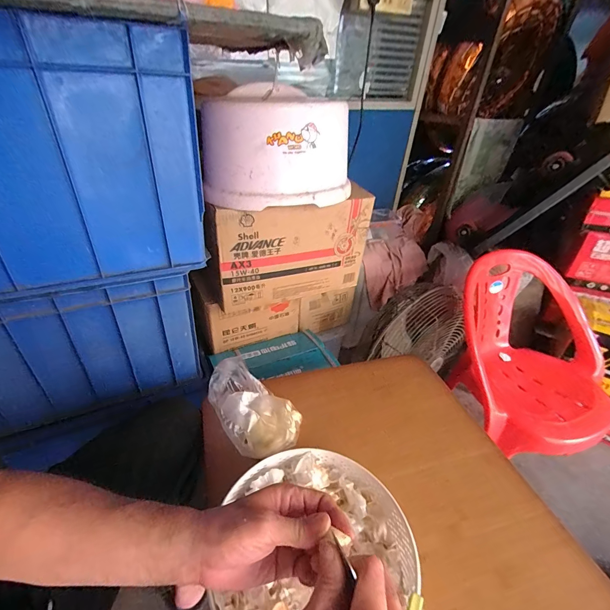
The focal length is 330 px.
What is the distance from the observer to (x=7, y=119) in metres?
0.457

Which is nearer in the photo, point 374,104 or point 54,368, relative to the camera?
point 54,368

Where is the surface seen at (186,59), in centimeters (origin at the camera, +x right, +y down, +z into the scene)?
(-17.5, -35.8, 48.6)

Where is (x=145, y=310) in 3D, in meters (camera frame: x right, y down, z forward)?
(-0.333, 0.014, 0.662)

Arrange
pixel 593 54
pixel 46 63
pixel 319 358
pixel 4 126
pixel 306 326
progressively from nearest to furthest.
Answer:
1. pixel 46 63
2. pixel 4 126
3. pixel 319 358
4. pixel 306 326
5. pixel 593 54

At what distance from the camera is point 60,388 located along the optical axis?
2.226ft

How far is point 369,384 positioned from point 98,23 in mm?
693

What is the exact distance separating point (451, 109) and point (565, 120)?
43.8 centimetres

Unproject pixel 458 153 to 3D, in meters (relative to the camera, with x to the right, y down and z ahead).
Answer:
(0.559, -0.551, 1.253)

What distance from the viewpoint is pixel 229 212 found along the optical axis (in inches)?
25.71

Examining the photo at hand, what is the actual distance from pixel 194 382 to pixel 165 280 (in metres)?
0.315

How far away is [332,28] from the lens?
1.009 meters

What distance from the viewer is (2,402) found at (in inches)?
24.75

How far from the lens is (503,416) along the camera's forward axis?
33.42 inches

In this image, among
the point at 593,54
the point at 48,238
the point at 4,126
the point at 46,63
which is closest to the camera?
the point at 46,63

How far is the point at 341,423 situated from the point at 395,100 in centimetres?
109.8

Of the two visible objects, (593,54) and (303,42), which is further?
(593,54)

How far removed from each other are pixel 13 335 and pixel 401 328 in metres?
0.865

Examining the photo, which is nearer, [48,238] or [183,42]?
[183,42]

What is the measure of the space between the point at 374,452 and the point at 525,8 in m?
1.352

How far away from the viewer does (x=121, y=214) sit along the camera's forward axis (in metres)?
0.624

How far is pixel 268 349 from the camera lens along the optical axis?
0.909 metres

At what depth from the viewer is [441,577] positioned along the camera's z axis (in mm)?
399
